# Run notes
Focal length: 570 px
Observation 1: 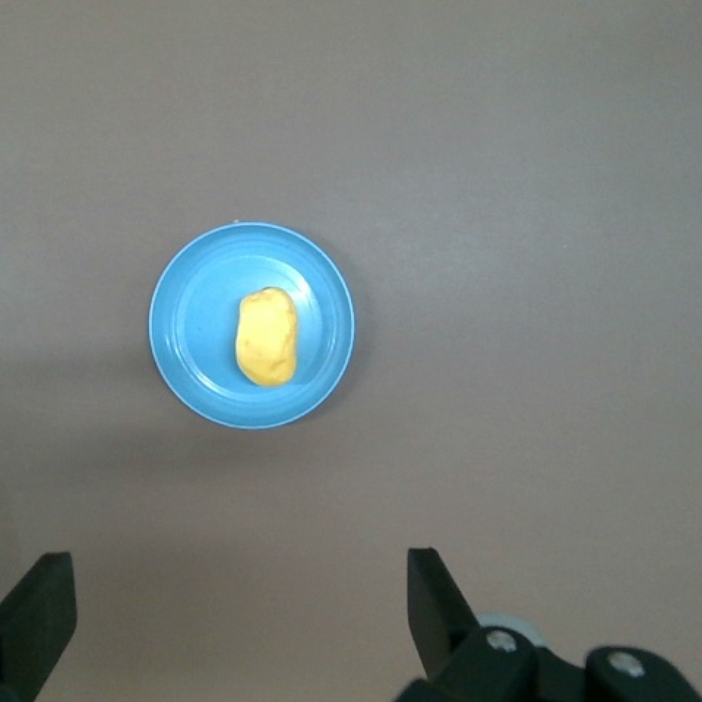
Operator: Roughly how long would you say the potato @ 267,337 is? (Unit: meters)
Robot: around 0.090 metres
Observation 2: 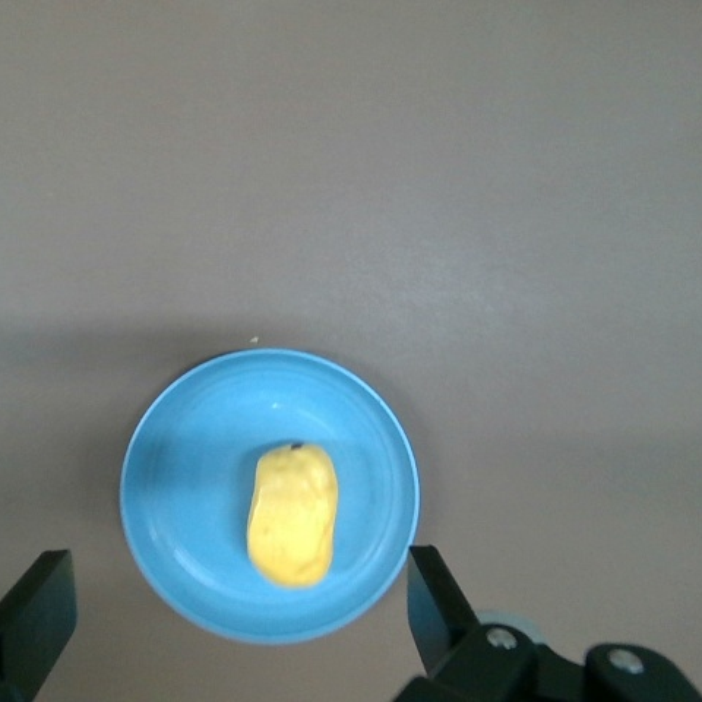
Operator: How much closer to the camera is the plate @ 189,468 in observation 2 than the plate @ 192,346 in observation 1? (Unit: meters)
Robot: 0.171 metres
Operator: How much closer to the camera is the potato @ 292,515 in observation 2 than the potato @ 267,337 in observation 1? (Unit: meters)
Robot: 0.168 metres
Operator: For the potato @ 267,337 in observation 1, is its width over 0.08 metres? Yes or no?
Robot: no
